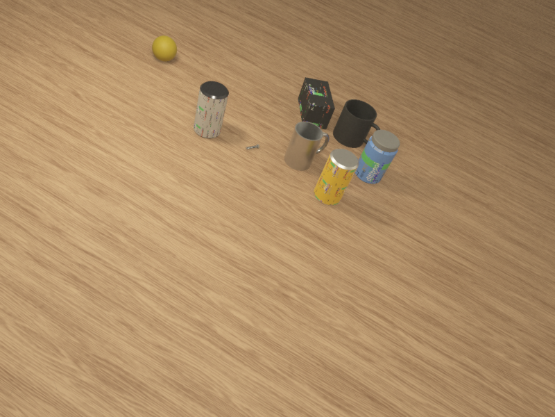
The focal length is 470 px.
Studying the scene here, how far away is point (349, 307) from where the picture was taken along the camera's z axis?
35.43 inches

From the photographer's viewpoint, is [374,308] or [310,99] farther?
[310,99]

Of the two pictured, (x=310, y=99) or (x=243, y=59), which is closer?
(x=310, y=99)

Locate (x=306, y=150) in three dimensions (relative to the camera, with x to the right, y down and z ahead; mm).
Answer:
(67, -134, 1083)

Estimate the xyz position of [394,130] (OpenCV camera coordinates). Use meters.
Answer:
(0.340, -0.227, 1.359)

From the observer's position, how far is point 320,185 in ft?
3.450

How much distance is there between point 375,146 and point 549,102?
3.526 ft

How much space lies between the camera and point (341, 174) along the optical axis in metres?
1.000

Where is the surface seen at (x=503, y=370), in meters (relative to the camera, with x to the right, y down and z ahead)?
(0.433, 0.309, 0.896)

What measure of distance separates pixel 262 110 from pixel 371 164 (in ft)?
1.104

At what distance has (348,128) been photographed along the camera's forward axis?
120.7 cm

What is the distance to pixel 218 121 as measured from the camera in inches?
42.90

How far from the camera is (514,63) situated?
193.4cm

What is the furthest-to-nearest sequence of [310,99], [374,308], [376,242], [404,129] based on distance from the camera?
[404,129]
[310,99]
[376,242]
[374,308]

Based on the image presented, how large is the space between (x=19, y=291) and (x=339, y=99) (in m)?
0.994

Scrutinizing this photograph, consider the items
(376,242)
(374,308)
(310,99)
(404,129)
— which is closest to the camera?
(374,308)

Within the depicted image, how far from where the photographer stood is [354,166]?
997 millimetres

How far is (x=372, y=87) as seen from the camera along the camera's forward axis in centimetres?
149.1

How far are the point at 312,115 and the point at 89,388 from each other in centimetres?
83.3

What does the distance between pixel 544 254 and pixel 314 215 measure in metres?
0.599

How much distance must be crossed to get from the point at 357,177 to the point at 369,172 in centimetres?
4.4

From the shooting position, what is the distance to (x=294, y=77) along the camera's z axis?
1410 mm

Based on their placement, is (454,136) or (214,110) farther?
(454,136)
